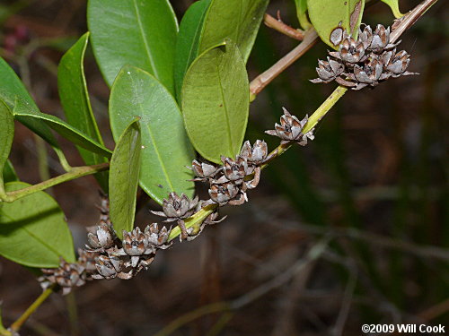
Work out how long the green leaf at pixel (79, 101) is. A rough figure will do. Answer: 35 millimetres.
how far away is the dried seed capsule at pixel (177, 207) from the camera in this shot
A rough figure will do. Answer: 189 millimetres.
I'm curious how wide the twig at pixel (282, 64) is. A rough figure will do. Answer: 3 millimetres.
